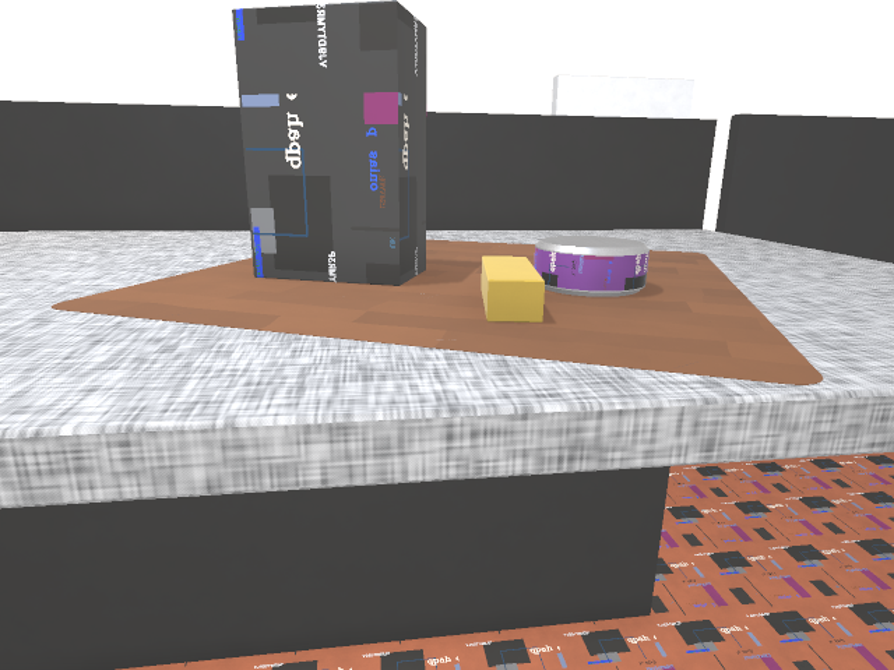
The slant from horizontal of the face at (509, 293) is 90°.
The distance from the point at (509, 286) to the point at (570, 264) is 93 mm.
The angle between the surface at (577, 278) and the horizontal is 90°.
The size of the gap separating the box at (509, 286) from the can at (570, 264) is 12 mm.
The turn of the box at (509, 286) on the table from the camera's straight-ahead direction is 1°.
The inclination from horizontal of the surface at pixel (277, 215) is 90°.
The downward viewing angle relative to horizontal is 16°.
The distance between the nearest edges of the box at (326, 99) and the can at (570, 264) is 98 mm.
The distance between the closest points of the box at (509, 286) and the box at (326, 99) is 62 mm.
